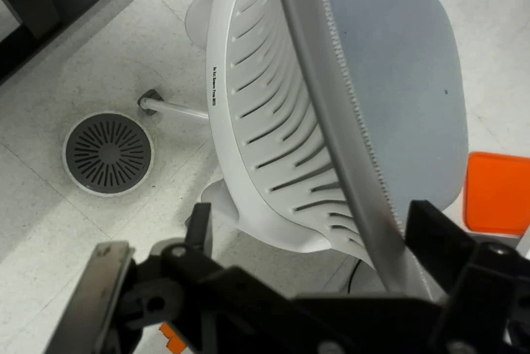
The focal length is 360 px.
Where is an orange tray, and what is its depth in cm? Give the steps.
Position in the image: (506, 190)
Edges: (501, 233), (510, 156)
Apparent size = √((510 − 501)² + (233 − 156)²) = 78 px
Actual size ≈ 30.6 cm
Depth = focal length × actual size ÷ apparent size = 360 × 30.6 ÷ 78 = 141.2 cm
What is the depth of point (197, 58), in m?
1.11
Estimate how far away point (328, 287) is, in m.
1.19
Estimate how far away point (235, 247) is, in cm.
110.9
